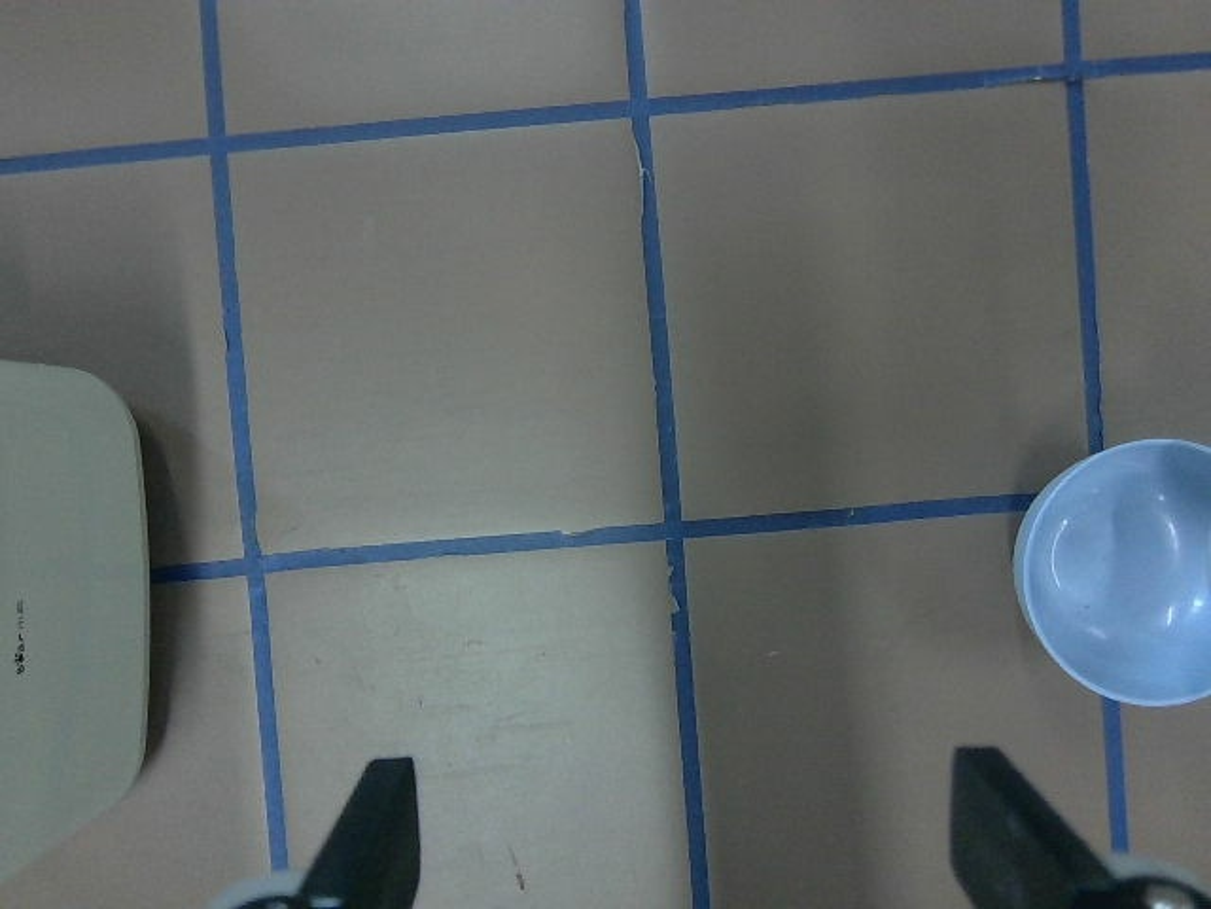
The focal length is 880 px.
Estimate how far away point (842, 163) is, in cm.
49.1
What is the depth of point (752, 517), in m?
0.50
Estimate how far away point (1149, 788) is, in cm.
49.8
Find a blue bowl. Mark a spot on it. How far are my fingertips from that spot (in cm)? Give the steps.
Where the fingertips would meet: at (678, 773), depth ~ 16.0 cm
Blue bowl: at (1111, 553), depth ~ 48.7 cm
Ahead = object depth - fingertip depth = 48.7 - 16.0 = 32.7 cm
Right of the fingertips ~ 26.6 cm
Down from the fingertips ~ -0.4 cm
Straight-line distance = sqrt(ahead**2 + right**2 + down**2) = sqrt(32.7**2 + 26.6**2 + (-0.4)**2) = 42.2 cm
